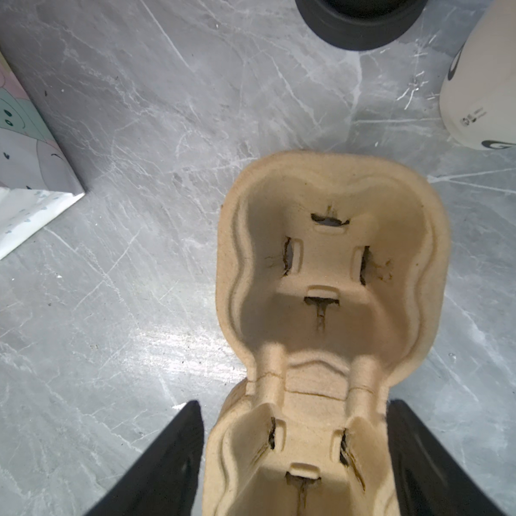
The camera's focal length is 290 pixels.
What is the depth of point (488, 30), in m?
0.128
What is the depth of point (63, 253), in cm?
21.0
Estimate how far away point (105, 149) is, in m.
0.203
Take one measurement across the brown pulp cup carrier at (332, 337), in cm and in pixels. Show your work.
Physical size: about 9.9 cm
Endpoints: (222, 331), (432, 343)
Size in pixels = sqrt((432 - 222)^2 + (343 - 331)^2) = 210 px
